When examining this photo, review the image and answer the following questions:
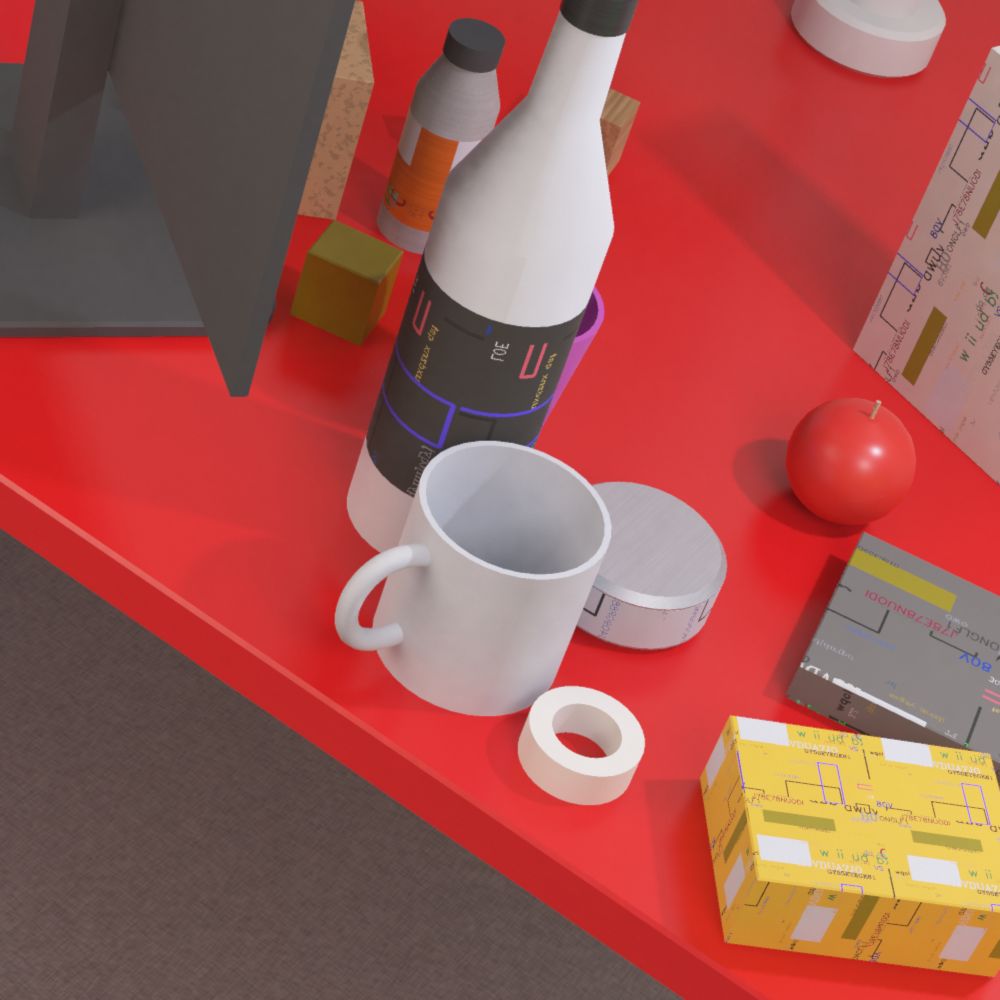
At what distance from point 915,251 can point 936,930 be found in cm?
42.8

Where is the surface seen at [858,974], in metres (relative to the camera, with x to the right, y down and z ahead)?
(0.152, 0.201, 1.116)

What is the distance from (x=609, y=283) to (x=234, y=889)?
81.9 cm

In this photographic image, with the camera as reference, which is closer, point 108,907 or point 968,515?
point 968,515

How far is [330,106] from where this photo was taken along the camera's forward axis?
1.362 meters

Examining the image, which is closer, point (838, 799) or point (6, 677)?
point (838, 799)

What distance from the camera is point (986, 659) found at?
125.5 centimetres

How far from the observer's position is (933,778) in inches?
45.39

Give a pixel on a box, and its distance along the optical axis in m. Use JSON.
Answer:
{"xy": [855, 846], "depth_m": 1.109}

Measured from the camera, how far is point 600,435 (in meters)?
1.338

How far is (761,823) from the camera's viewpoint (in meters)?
1.104

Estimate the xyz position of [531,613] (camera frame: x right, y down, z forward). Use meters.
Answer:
(0.014, 0.049, 1.128)

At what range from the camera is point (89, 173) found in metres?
1.368

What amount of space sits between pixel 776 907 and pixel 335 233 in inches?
17.09

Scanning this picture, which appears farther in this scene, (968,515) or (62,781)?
(62,781)

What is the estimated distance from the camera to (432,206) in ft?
4.563

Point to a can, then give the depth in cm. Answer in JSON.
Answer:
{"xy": [652, 570], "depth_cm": 121.8}

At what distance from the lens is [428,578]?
1132mm

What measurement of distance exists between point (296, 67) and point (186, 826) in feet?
3.848
